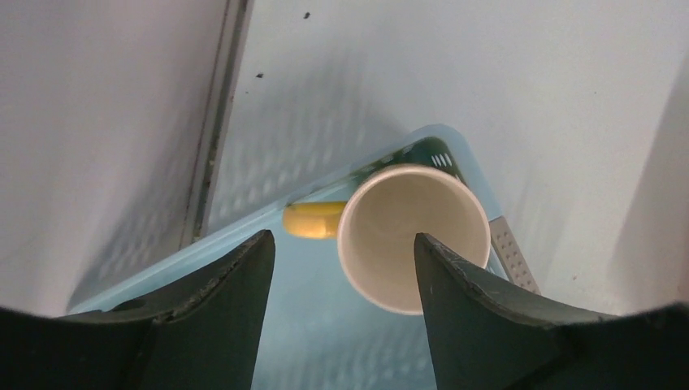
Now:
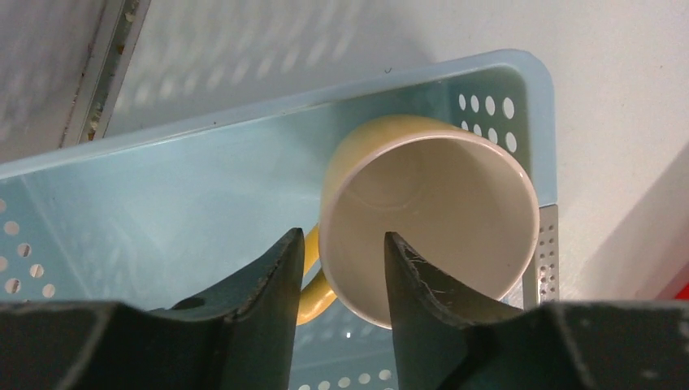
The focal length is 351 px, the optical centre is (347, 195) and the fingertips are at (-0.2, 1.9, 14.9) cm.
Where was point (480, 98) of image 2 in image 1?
[438, 156]
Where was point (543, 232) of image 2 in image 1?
[502, 238]
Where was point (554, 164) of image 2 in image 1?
[491, 193]
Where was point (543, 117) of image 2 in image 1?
[466, 161]
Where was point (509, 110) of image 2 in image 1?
[449, 161]
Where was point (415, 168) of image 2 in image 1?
[408, 202]
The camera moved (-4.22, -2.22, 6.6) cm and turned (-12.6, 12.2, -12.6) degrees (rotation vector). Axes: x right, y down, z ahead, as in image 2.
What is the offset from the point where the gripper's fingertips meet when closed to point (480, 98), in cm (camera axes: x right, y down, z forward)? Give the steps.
Same point in image 1: (438, 156)
Lens distortion: small
With the camera's turn undone = (438, 156) rotated by (12.6, -12.2, 12.6) degrees = (379, 91)
Disparity in x = 379 − 480 = -101 px
Pixels from centre = 379 − 347 = 32 px
Depth = (focal length × move right − pixels from centre × move ahead) / disparity = (351 × (-4.22) − 32 × 6.6) / (-101) = (-1481.22 − 211.2) / (-101) = -1692.42 / (-101) = 16.8 cm
Right of the camera = (x − centre x) × depth / focal length = (480 − 347) × 16.8 / 351 = 6.4 cm
Down from the camera = (y − centre y) × depth / focal length = (98 − 195) × 16.8 / 351 = -4.6 cm
From the fingertips = (right, down, depth) − fingertips = (6.4, -4.6, 16.8) − (-0.2, 1.9, 14.9) = (6.6, -6.5, 1.9) cm
If I closed now, would that point be between the fingertips? no
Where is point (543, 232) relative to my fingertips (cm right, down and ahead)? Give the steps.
Same point in image 1: (502, 238)
Lens distortion: small
With the camera's turn undone = (502, 238) rotated by (12.6, -12.2, 12.6) degrees = (415, 183)
Disparity in x = 415 − 543 = -128 px
Pixels from centre = 415 − 347 = 68 px
Depth = (focal length × move right − pixels from centre × move ahead) / disparity = (351 × (-4.22) − 68 × 6.6) / (-128) = (-1481.22 − 448.8) / (-128) = -1930.02 / (-128) = 15.1 cm
Right of the camera ≈ 8.6 cm
Down from the camera ≈ 1.6 cm
From the fingertips = (right, down, depth) − fingertips = (8.6, 1.6, 15.1) − (-0.2, 1.9, 14.9) = (8.8, -0.3, 0.2) cm
If I closed now, would that point be between the fingertips? no
